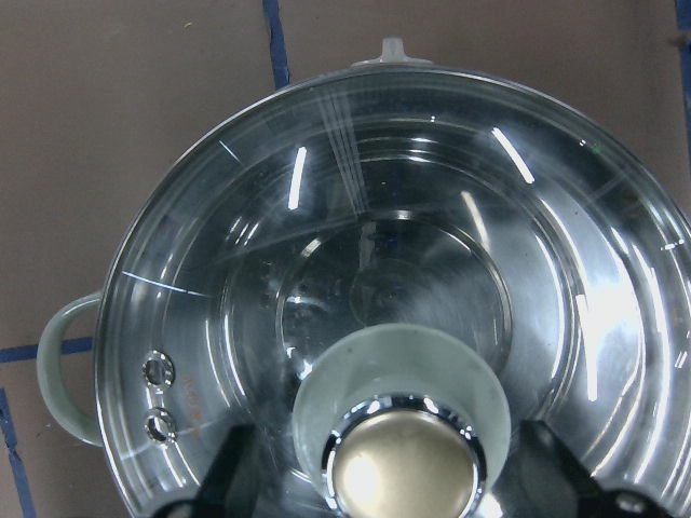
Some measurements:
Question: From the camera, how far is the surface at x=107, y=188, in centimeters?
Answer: 32.7

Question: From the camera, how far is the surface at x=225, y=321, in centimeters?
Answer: 24.8

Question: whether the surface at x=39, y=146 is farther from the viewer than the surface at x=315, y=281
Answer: Yes.

